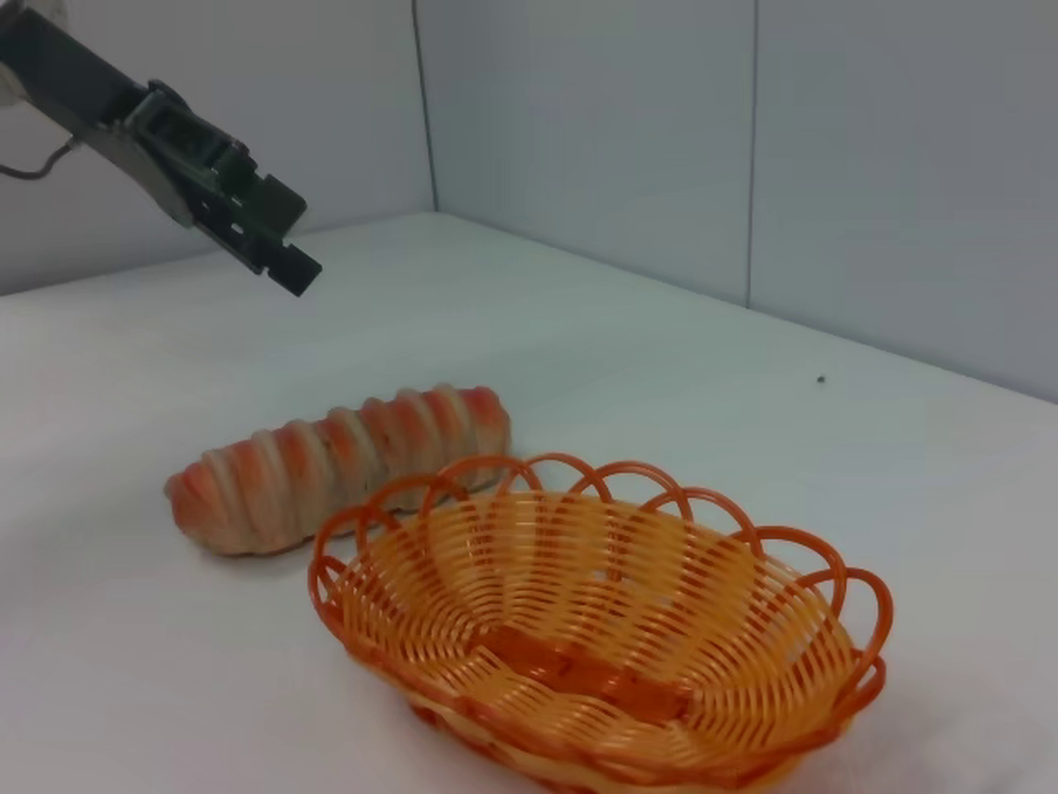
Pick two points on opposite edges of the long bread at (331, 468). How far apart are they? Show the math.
Real size ≈ 14.2 cm
Endpoints: (178, 527), (501, 404)
Size in the image = √((501 − 178)² + (527 − 404)²) = 346 px
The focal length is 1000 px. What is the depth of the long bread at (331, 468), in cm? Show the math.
Distance from the camera = focal length × real size ÷ size in the image = 1000 × 14.2 ÷ 346 = 41.0 cm
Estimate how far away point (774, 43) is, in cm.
58.0
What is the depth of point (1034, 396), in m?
0.498
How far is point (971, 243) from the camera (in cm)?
50.6
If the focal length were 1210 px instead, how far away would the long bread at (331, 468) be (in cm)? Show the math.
Distance from the camera = focal length × real size ÷ size in the image = 1210 × 14.2 ÷ 346 = 49.7 cm
